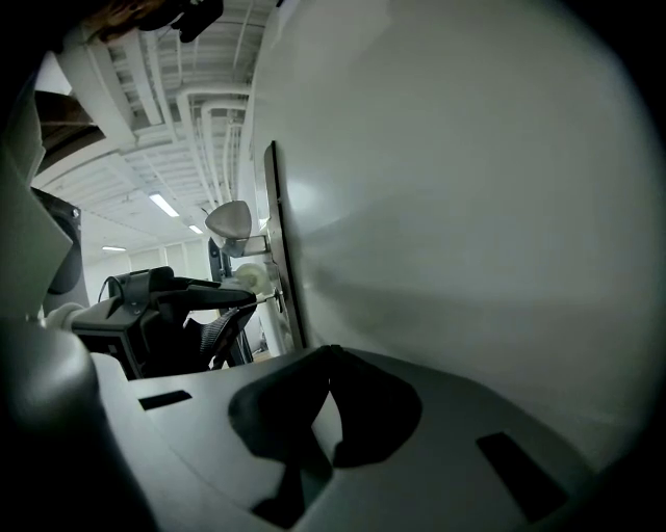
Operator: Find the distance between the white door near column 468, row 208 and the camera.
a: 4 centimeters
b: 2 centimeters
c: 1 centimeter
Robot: a
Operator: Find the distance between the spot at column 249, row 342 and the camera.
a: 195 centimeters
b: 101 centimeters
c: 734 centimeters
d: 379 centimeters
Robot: a
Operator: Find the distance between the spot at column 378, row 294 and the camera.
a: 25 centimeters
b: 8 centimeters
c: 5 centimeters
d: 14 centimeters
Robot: b
